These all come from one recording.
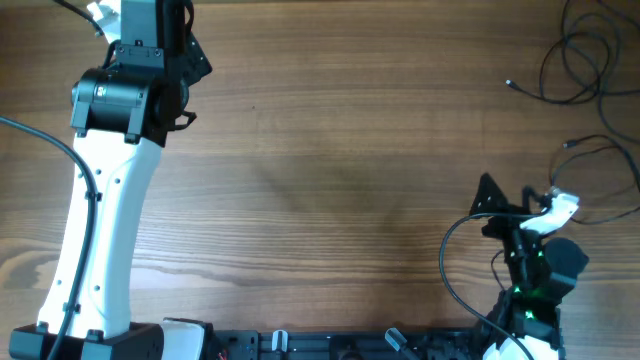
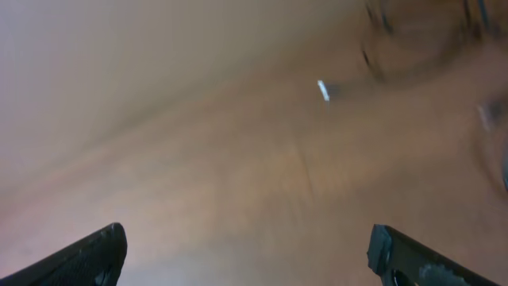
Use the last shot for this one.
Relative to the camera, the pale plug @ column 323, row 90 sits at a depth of 39.5 cm.
